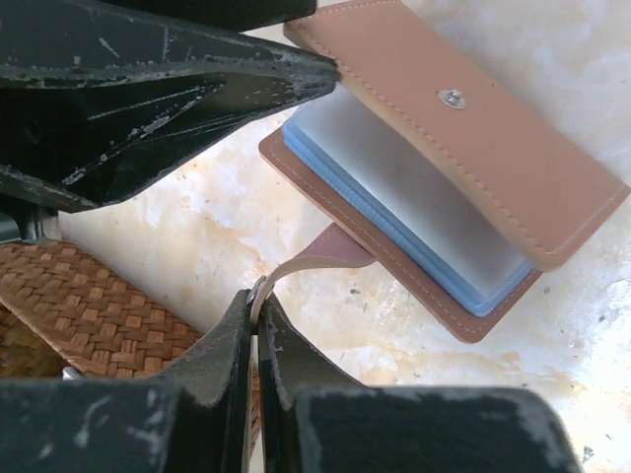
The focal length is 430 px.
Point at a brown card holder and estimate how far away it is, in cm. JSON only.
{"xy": [539, 187], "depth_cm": 12.4}
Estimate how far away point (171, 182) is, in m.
0.26
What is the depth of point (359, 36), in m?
0.13
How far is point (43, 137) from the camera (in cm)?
10.4
